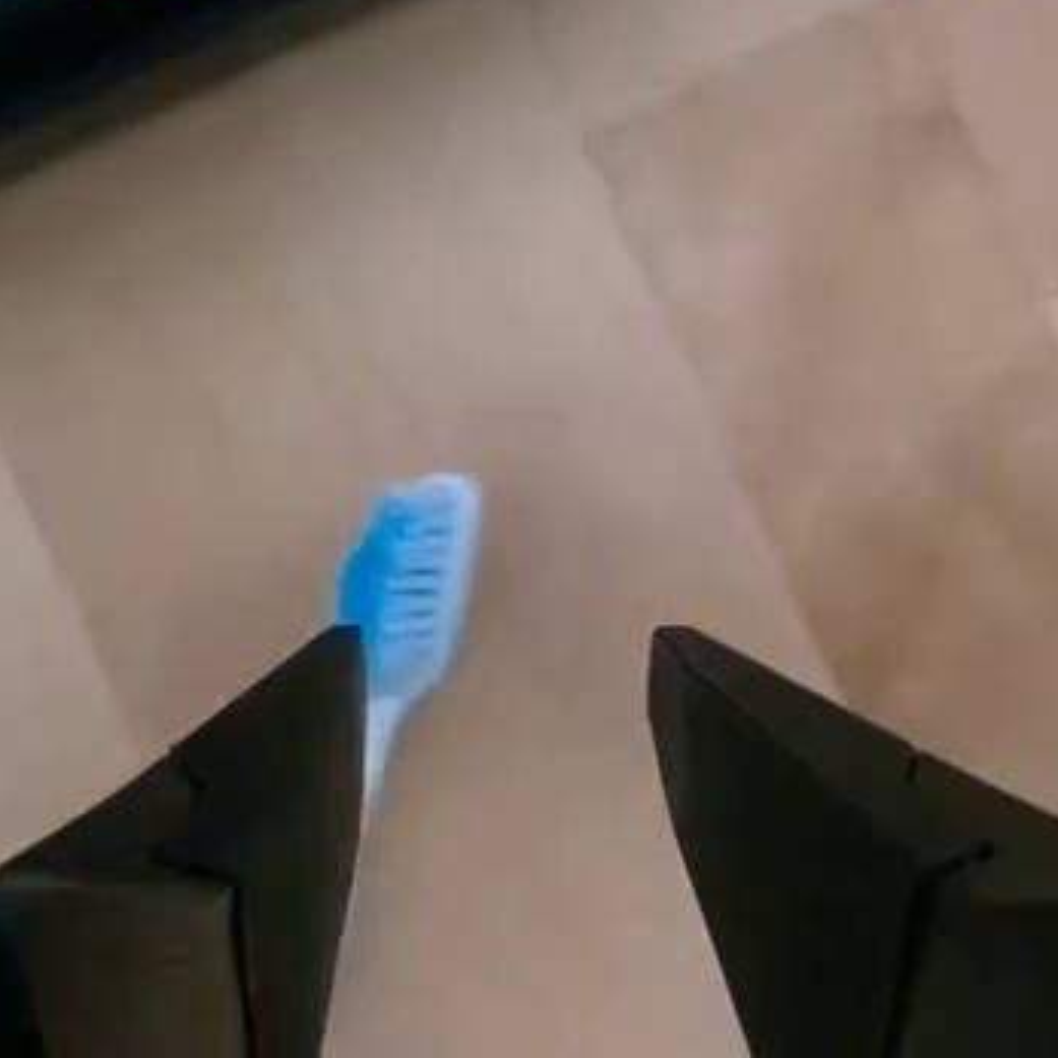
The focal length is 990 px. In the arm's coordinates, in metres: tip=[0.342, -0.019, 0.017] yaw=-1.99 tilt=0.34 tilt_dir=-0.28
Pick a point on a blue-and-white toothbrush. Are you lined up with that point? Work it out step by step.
Blue-and-white toothbrush: at (407, 583)
Spot straight below the gripper: (515, 628)
Gap right in the picture ~ -0.014 m
Gap up in the picture ~ 0.007 m
Picture right, in the arm's axes = (cos(yaw), sin(yaw)) = (cos(-1.99), sin(-1.99)) = (-0.407, -0.913)
Picture up, in the arm's axes = (-sin(yaw), cos(yaw)) = (0.913, -0.407)
Move = gap right * picture right + gap up * picture up = -0.014 * (-0.407, -0.913) + 0.007 * (0.913, -0.407) = (0.012, 0.010) m
New position = tip + move = (0.342, -0.019) + (0.012, 0.010) = (0.354, -0.009) m
Length of the move = sqrt(0.012**2 + 0.010**2) = 0.016 m
Lined up (within 0.02 m)? 0.016 < 0.02, so yes
